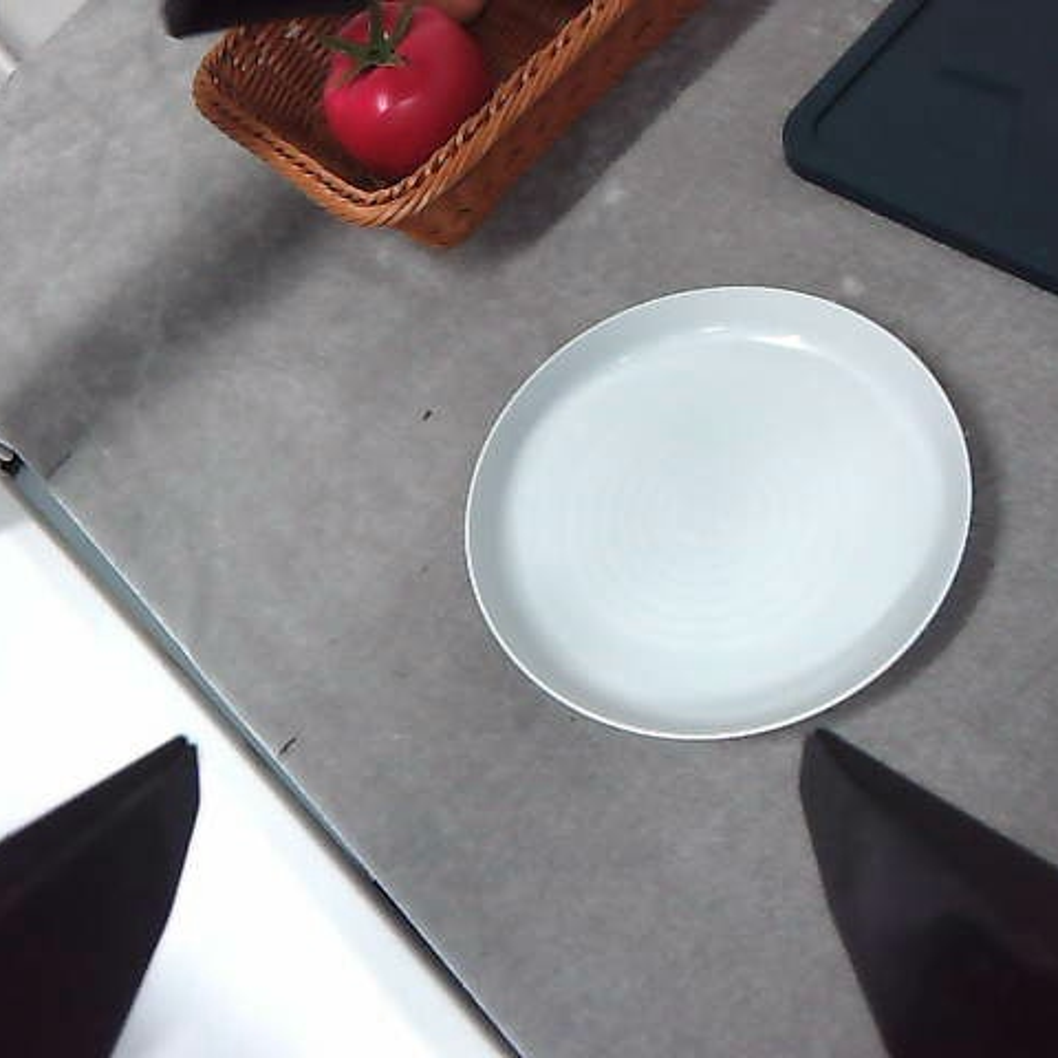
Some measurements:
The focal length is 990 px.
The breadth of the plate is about 18.5 cm.
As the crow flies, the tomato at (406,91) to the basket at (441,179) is 5.5 cm.
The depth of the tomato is 44.9 cm.
